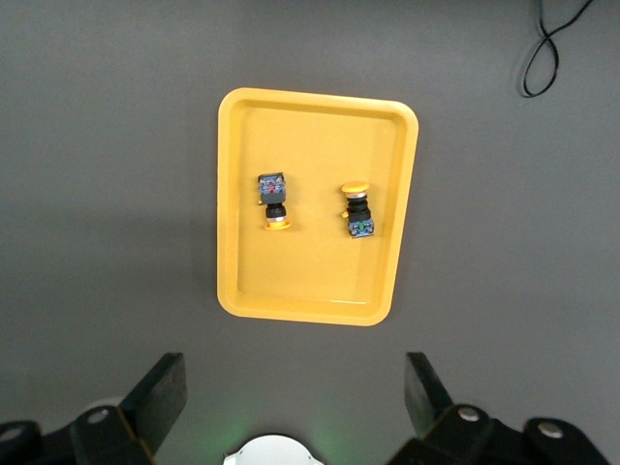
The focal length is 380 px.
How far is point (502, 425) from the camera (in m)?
0.108
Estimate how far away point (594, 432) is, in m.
0.672
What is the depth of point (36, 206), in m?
0.562
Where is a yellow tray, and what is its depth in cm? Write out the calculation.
Position in the image: (304, 271)
Endpoints: (302, 321), (320, 95)
Size in pixels = √((320 - 302)² + (321 - 95)²) = 227 px
Real size ≈ 33.3 cm
Depth = focal length · real size / size in pixels = 380 · 33.3 / 227 = 55.7 cm
